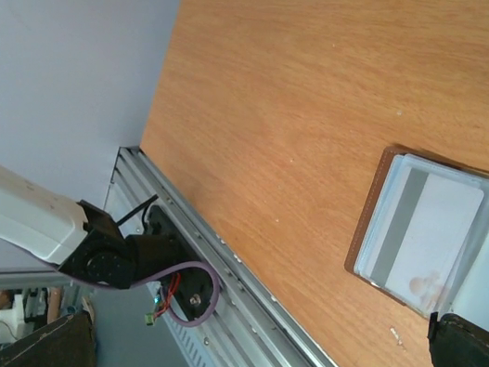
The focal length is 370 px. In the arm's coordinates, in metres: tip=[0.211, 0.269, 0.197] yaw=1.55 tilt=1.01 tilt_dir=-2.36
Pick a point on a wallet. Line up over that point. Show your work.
Wallet: at (453, 238)
Spot straight below the gripper: (485, 298)
Offset right in the image ≈ -0.017 m
Offset up in the image ≈ 0.035 m
Image right, in the arm's axes = (cos(yaw), sin(yaw)) = (cos(1.55), sin(1.55)) = (0.021, 1.000)
Image up, in the arm's axes = (-sin(yaw), cos(yaw)) = (-1.000, 0.021)
Move = offset right · image right + offset up · image up = -0.017 · (0.021, 1.000) + 0.035 · (-1.000, 0.021) = (-0.035, -0.016) m
Target = tip + move = (0.211, 0.269) + (-0.035, -0.016) = (0.176, 0.253) m
Distance to move = √((-0.035)² + (-0.016)²) = 0.038 m
Already lined up (within 0.02 m)? 0.038 ≥ 0.02, so no
